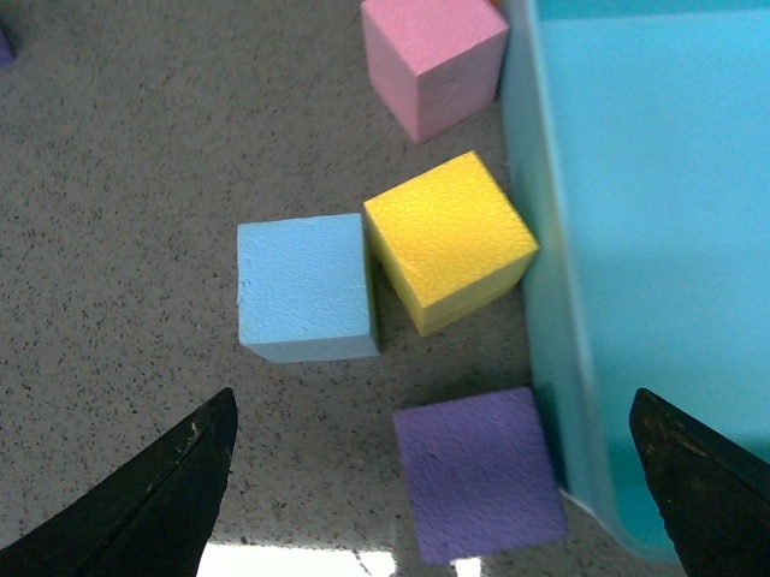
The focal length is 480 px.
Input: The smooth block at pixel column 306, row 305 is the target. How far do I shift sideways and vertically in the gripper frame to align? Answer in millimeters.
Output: 43 left, 40 down
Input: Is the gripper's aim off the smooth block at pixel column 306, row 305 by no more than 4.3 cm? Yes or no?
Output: No
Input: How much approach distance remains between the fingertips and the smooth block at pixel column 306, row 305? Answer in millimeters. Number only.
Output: 104
